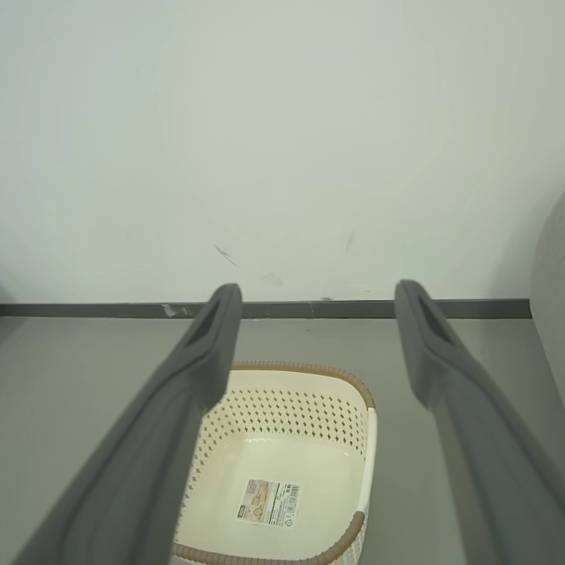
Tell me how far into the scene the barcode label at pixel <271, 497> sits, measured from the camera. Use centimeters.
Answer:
It's roughly 53.2 cm from the lens.
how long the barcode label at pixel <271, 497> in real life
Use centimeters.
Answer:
Approximately 8.0 cm.
